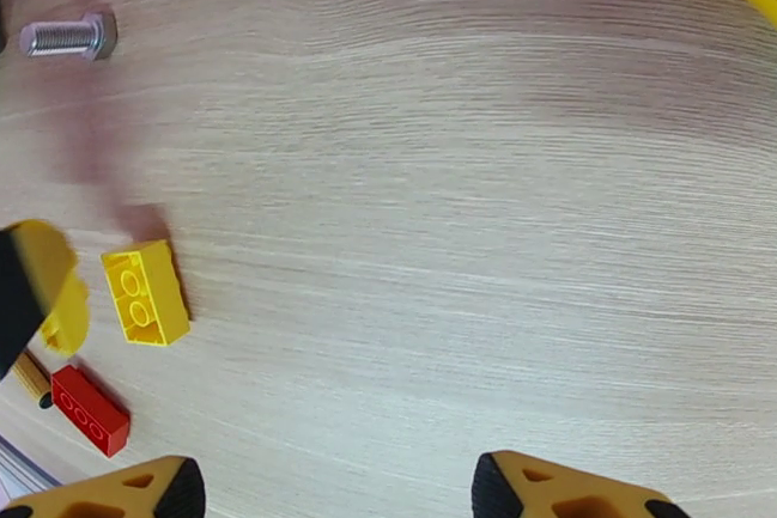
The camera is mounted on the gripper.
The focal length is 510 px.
Query: sideways move needed to align with the silver bolt?
Result: left 0.119 meters
Query: From the tips of the fingers, how far forward along the approach axis is the silver bolt?
Result: 0.173 meters
Query: From the wrist camera's point of view, how high or low is the silver bolt relative to the gripper's aim?
Result: up 0.071 meters
